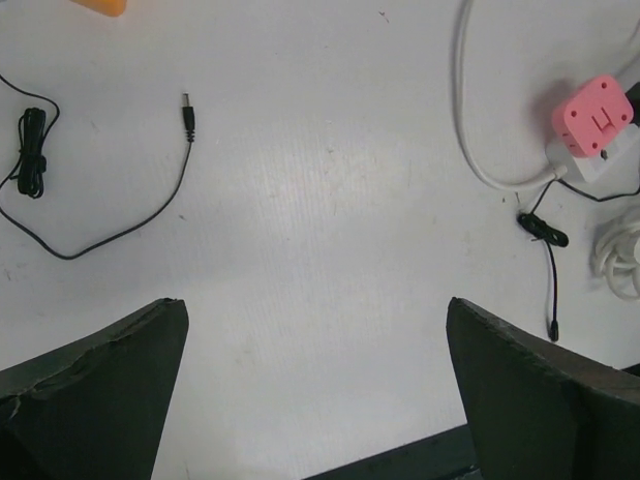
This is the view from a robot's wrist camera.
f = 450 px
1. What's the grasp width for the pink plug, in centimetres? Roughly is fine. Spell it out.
seven centimetres
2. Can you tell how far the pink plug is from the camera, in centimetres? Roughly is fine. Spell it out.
forty centimetres
